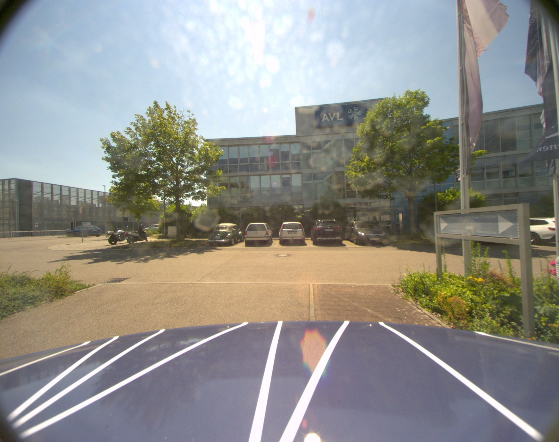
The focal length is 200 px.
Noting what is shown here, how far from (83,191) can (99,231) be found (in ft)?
73.3

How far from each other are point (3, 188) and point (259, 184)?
41.2m

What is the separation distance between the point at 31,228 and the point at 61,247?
2949cm

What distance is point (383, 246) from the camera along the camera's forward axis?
12113mm

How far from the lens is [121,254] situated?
10.7 metres

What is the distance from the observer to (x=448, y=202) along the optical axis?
16.5 meters

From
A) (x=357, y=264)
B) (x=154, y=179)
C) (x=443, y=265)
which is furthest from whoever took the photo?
(x=154, y=179)

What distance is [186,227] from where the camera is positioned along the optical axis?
60.8 feet

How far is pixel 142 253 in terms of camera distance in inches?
433

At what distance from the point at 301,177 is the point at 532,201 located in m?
21.8

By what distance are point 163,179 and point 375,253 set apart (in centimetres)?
1502

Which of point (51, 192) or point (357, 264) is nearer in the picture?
point (357, 264)

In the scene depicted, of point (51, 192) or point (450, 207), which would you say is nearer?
point (450, 207)

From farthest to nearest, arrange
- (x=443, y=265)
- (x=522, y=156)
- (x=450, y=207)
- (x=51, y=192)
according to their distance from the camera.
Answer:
(x=51, y=192), (x=522, y=156), (x=450, y=207), (x=443, y=265)

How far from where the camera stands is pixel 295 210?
1904cm

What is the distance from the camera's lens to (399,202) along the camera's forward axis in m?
21.3

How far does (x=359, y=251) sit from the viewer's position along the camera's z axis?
1062 centimetres

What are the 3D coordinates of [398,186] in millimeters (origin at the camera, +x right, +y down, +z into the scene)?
(7233, -2248, 12020)

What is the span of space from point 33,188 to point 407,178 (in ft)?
170

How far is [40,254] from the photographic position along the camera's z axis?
11378 mm

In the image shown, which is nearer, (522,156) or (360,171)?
(360,171)

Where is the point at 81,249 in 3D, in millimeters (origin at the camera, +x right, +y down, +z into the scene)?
(-12942, 1708, 12777)

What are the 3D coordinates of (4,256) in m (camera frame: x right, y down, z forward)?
(-15.04, 1.79, 10.68)
